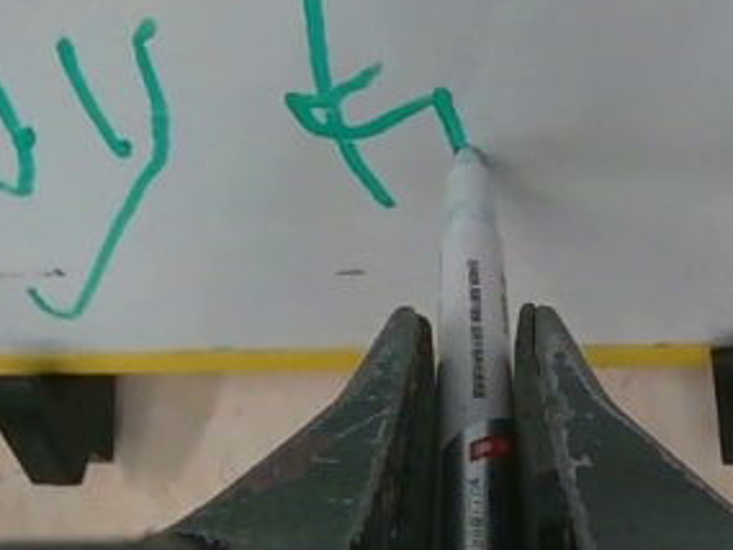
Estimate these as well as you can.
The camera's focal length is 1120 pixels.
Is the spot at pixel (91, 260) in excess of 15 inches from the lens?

no

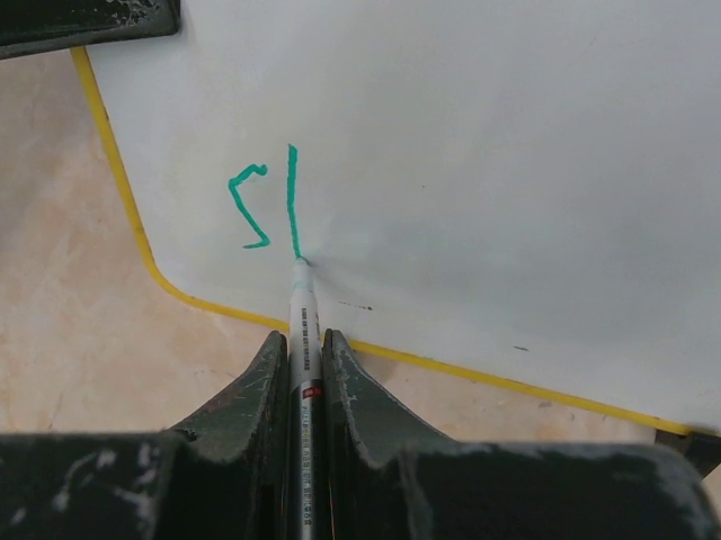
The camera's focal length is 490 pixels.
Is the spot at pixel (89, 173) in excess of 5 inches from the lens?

yes

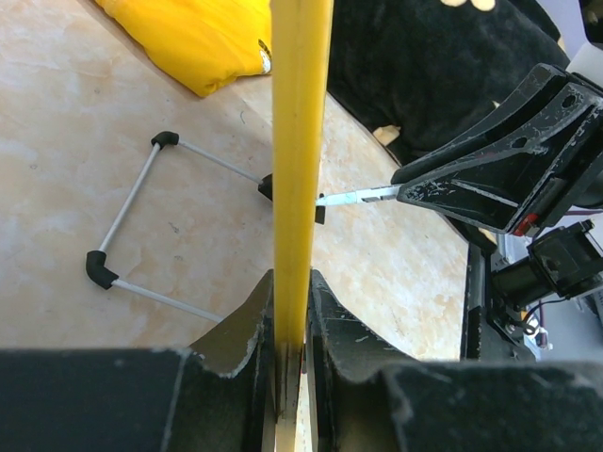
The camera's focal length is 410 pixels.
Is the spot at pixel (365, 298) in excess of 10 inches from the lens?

yes

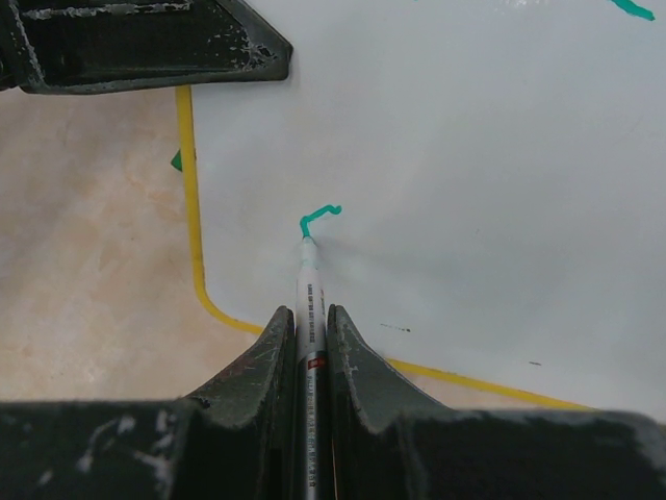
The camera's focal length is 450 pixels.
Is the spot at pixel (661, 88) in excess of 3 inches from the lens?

yes

